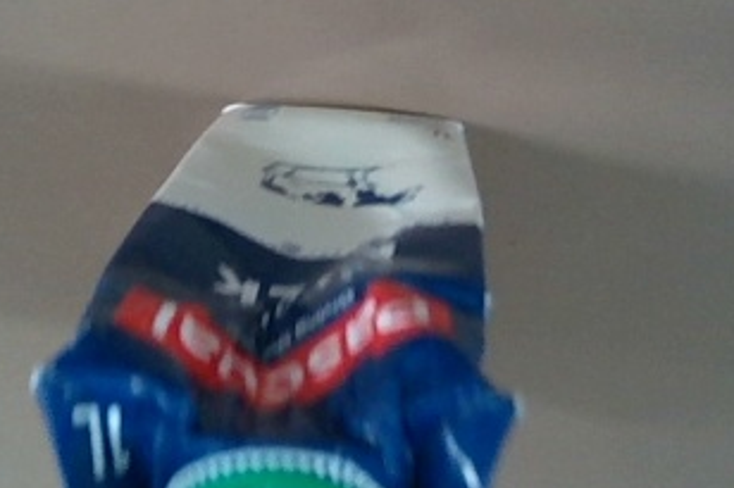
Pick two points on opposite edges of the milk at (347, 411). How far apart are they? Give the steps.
Actual size ≈ 6.9 cm
Edges: (44, 411), (515, 411)
Size in the image = 515 − 44 = 471 px
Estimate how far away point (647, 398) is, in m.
0.317
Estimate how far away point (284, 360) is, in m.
0.155
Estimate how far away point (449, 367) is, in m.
0.144
